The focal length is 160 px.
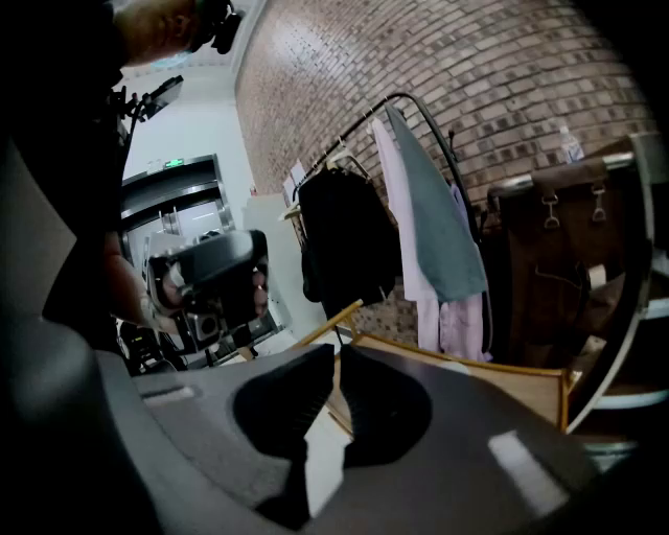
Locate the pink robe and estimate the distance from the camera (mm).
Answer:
(456, 312), 407 mm

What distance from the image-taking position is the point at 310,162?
118.7 cm

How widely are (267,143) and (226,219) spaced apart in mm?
1379

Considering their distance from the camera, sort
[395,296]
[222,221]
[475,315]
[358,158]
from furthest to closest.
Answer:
[222,221], [395,296], [358,158], [475,315]

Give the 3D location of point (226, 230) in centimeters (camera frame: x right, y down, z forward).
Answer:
(-180.6, -59.8, 226.3)

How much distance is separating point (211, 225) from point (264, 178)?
3.876 feet

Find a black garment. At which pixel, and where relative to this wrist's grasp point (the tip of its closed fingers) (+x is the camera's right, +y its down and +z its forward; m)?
[350, 251], offset (0.072, -0.123, 0.599)

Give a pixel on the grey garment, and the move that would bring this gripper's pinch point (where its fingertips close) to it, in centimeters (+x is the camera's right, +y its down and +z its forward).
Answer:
[433,219], offset (21.4, -15.3, 19.4)

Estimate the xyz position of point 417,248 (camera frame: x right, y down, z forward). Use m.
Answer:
(0.192, -0.044, 0.348)

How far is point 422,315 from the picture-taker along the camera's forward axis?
0.535 m

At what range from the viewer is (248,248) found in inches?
4.27

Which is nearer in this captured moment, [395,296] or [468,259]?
[468,259]

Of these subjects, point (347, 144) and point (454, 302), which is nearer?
point (454, 302)

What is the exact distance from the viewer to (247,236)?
0.356 feet

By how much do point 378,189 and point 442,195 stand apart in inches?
25.72

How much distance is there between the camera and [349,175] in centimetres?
75.1

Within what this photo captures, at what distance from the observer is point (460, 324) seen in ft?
1.265

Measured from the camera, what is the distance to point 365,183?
2.698 ft

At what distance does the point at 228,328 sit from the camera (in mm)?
167

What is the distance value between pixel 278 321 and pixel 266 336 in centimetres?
35.1
